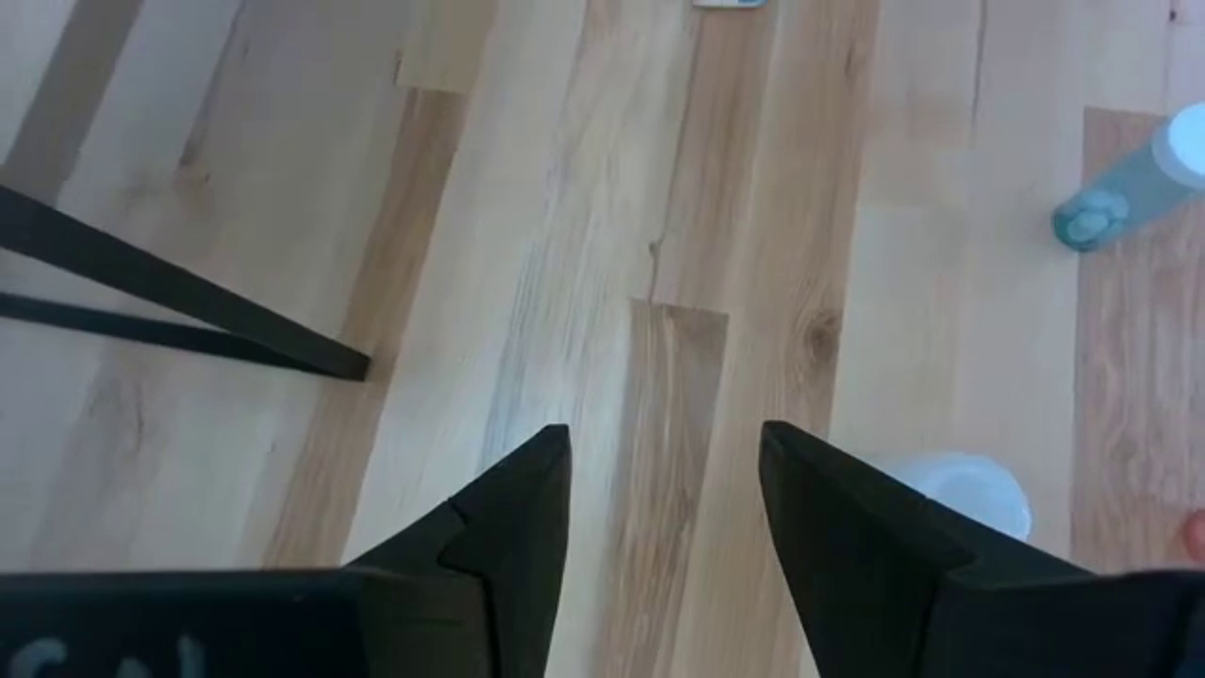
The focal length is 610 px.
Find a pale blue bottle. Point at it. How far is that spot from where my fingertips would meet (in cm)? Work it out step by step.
Where the fingertips would meet: at (664, 452), depth ≈ 11.0 cm
Pale blue bottle: at (1153, 181), depth ≈ 19.6 cm
Forward = object depth - fingertip depth = 19.6 - 11.0 = 8.6 cm
Right of the fingertips ≈ 16.7 cm
Down from the fingertips ≈ -7.3 cm
Straight-line distance = √(forward² + right² + down²) = √(8.6² + 16.7² + (-7.3)²) = 20.2 cm
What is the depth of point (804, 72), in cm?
26.9
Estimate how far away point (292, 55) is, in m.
0.29
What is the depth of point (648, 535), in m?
0.23
